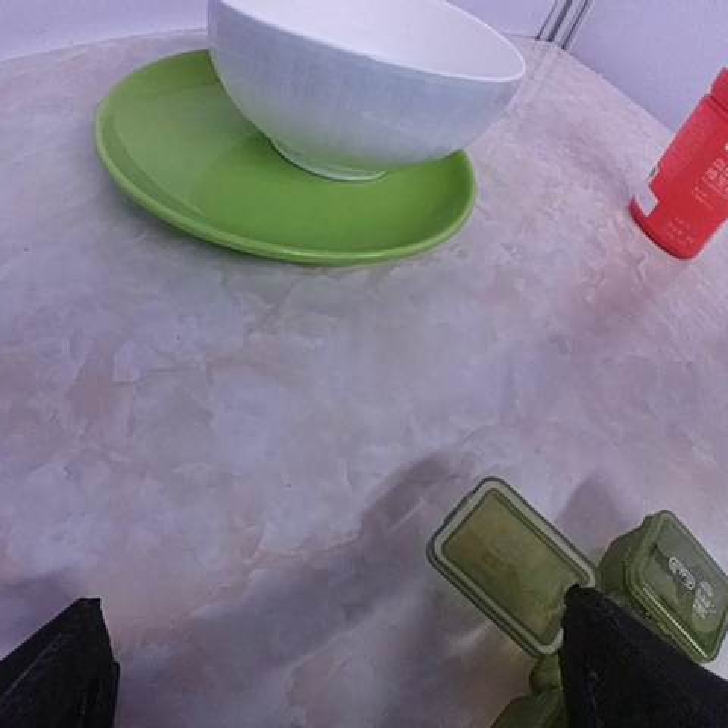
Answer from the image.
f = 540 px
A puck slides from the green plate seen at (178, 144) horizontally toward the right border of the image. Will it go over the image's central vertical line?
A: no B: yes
B
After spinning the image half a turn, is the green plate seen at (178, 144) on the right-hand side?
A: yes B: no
A
